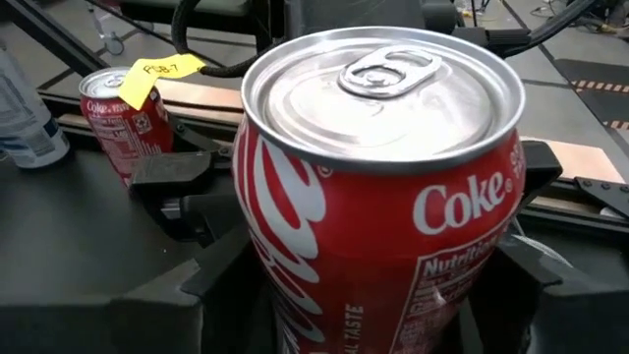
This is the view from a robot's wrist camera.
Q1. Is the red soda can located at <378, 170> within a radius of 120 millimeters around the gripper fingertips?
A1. yes

